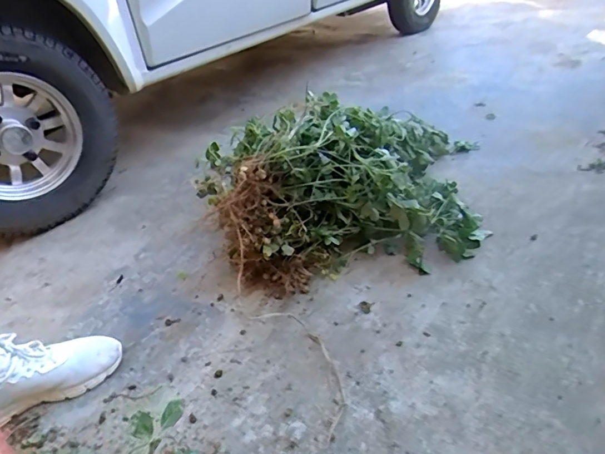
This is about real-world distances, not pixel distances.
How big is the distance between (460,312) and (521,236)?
0.761ft

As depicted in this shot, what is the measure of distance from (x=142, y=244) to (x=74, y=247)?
0.17 meters

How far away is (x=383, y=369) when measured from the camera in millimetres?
646

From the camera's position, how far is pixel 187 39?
1520 mm

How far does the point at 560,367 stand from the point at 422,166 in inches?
20.62

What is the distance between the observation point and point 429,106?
1348mm

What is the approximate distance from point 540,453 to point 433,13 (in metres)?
1.83

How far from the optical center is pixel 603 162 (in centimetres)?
95.4

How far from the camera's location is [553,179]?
94.5 cm

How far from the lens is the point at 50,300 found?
2.824ft

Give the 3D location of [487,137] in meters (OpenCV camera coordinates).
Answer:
(0.486, -0.234, 1.156)

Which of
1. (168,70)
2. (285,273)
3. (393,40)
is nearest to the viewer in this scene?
(285,273)

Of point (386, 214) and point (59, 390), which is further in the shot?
point (386, 214)

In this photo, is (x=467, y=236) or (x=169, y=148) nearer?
(x=467, y=236)

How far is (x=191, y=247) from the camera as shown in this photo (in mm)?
944

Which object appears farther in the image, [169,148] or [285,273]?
[169,148]

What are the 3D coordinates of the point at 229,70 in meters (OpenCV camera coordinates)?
(-0.307, -0.662, 1.860)

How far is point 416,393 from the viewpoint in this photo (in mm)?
613

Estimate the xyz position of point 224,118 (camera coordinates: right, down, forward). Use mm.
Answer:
(-270, -378, 1530)

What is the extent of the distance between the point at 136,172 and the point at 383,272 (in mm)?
802

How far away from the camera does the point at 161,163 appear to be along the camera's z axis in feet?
4.28

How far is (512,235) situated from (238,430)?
0.60 metres

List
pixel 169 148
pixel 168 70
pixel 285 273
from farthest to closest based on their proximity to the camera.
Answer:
pixel 169 148, pixel 168 70, pixel 285 273
